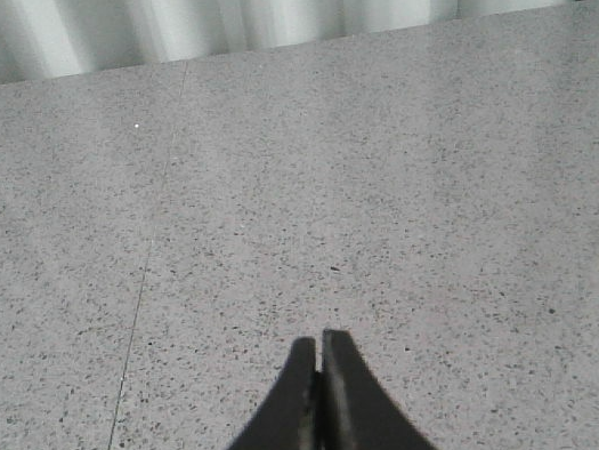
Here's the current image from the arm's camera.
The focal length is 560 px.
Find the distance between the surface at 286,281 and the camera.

About 0.353 m.

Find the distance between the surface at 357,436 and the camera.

About 0.077 m.

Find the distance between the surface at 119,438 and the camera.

About 0.284 m.

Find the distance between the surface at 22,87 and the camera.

About 0.645 m.

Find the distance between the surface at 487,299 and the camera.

About 0.320 m.

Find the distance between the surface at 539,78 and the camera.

About 0.517 m.

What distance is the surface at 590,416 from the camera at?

About 0.258 m.

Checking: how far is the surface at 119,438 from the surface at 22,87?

About 0.497 m.

